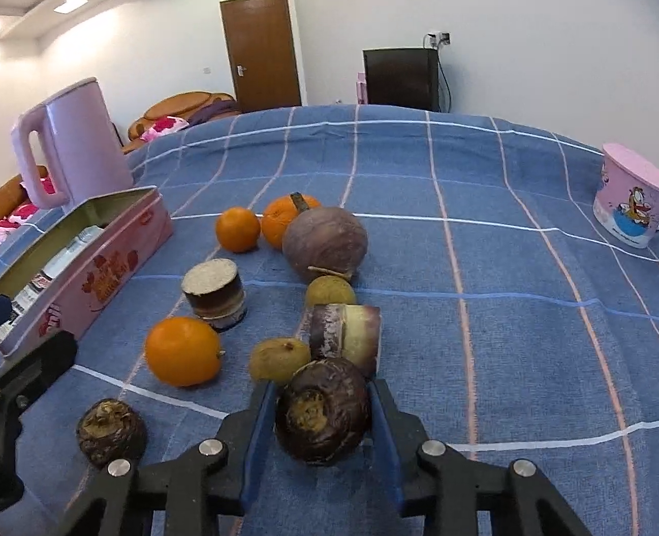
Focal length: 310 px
<question>Pixel (324, 171) closer than pixel (534, 308)? True or false?</question>
<answer>False</answer>
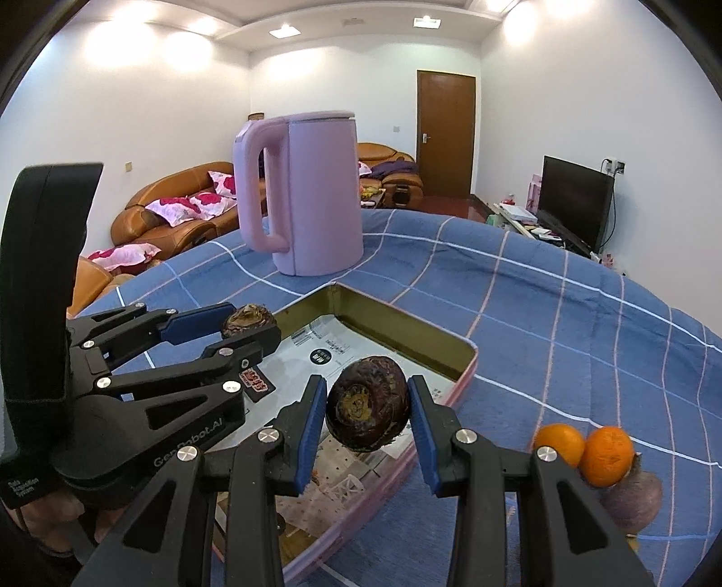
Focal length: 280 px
<question>Pixel (385, 91) closer than pixel (446, 514)? True or false?</question>
<answer>False</answer>
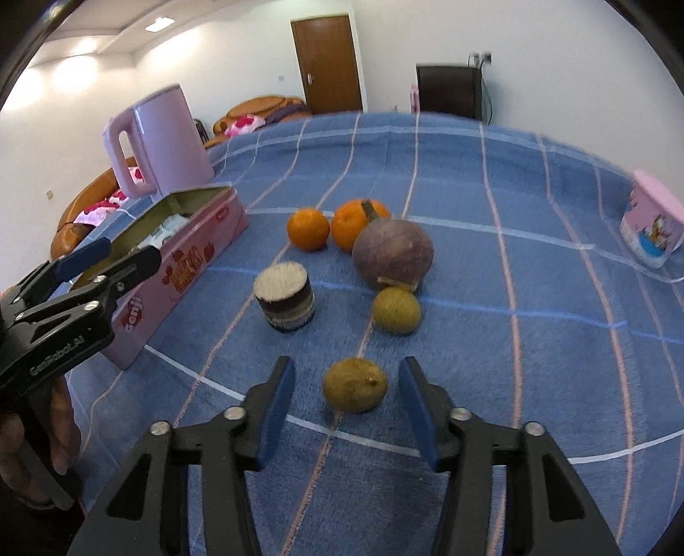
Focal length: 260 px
<question>Pixel (134, 355) closer than pixel (152, 270)? True or false?</question>
<answer>False</answer>
